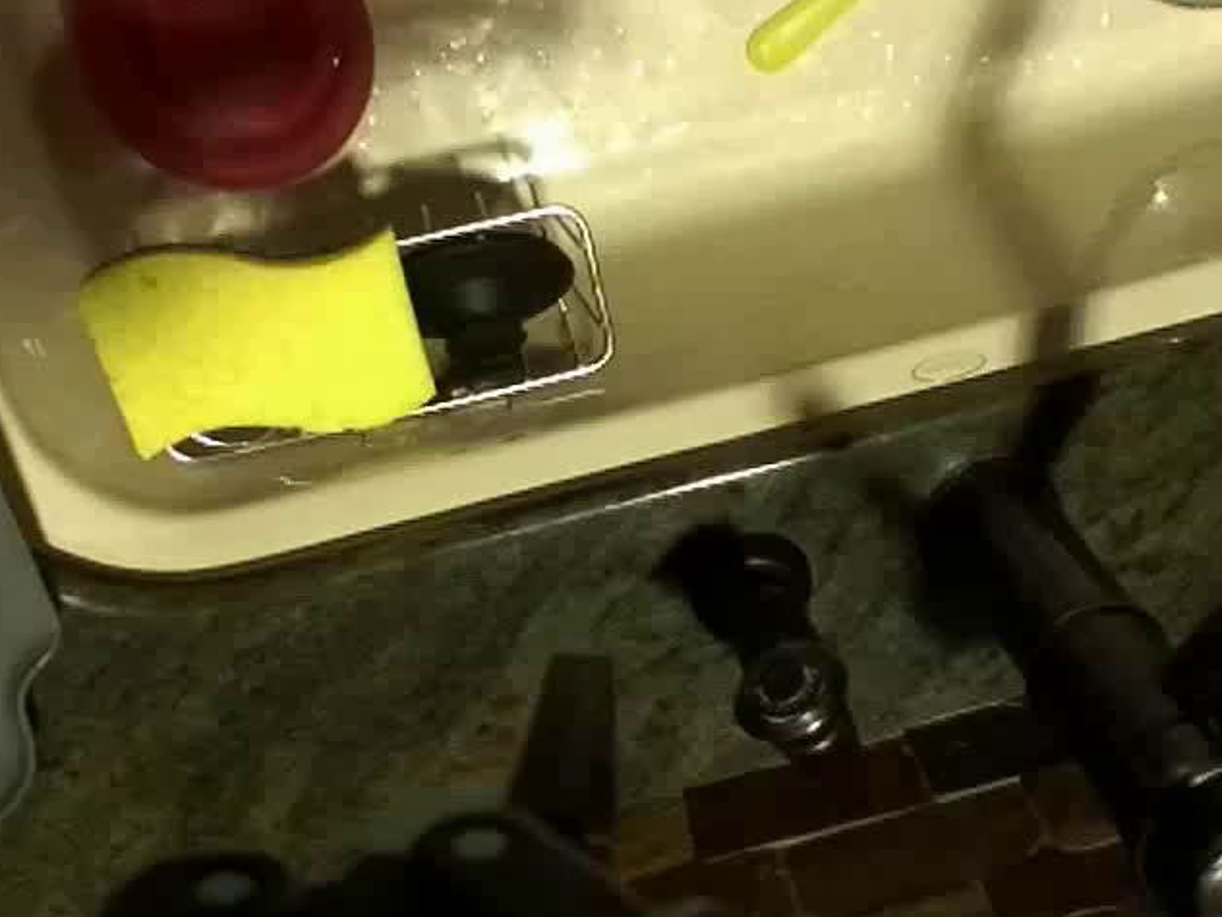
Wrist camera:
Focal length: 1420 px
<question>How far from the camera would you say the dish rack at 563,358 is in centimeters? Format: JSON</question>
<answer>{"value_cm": 59.4}</answer>
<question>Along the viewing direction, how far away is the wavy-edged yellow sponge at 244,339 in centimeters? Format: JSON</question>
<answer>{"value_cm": 53.0}</answer>
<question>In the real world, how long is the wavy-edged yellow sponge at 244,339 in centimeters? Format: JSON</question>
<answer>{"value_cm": 11.5}</answer>
